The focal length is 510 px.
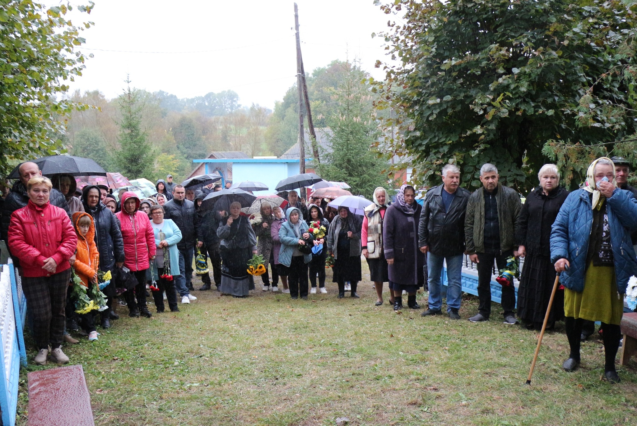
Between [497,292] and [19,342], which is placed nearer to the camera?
[19,342]

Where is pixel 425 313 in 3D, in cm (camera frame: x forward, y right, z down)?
(773, 161, 151)

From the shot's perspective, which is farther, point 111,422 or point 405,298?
point 405,298

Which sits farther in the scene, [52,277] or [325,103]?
[325,103]

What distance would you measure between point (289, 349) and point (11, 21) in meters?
5.28

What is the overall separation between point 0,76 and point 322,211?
752 centimetres

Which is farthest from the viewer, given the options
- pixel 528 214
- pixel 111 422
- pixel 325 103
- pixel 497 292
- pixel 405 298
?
pixel 325 103

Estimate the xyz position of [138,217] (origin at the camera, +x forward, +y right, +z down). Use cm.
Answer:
(766, -268, 6)

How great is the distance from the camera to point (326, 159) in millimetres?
20703

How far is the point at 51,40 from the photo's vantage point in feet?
24.3

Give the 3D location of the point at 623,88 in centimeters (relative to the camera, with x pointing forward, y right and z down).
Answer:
(806, 478, -196)

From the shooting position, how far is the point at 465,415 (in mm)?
4148

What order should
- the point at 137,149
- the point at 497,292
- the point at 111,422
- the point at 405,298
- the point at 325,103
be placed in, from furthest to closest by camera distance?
1. the point at 325,103
2. the point at 137,149
3. the point at 405,298
4. the point at 497,292
5. the point at 111,422

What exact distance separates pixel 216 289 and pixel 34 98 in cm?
524

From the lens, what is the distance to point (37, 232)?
209 inches

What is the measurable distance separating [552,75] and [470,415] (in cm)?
515

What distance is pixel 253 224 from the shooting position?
34.1 feet

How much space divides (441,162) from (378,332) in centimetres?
290

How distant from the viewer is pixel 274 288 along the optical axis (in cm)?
1076

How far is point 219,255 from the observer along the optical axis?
420 inches

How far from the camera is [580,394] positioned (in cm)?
448

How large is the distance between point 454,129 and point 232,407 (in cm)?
555

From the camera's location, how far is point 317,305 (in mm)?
9070
